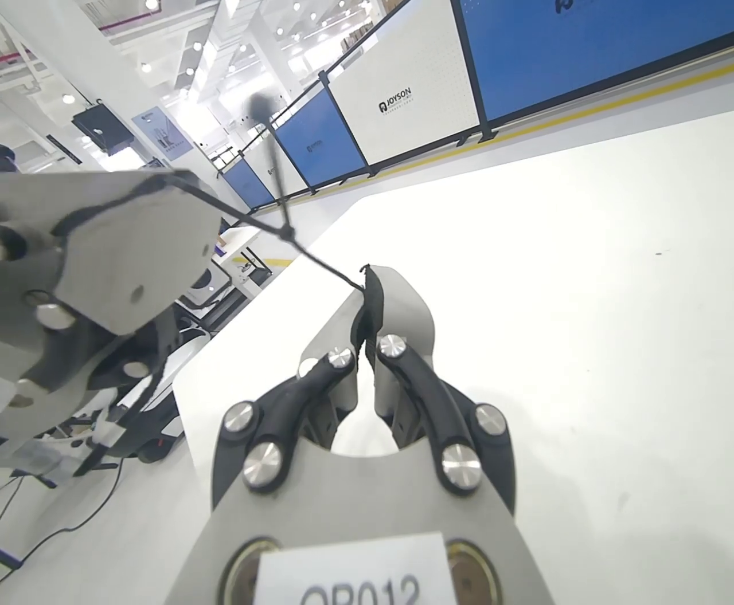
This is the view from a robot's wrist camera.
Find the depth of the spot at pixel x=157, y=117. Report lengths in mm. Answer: 2831 mm
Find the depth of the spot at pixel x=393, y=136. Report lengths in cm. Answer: 226.3 cm
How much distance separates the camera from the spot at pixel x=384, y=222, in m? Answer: 0.485 m
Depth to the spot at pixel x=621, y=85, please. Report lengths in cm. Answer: 142.4 cm
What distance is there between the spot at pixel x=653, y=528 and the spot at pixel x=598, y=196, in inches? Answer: 11.1 in
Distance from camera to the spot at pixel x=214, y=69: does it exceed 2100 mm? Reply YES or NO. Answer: YES
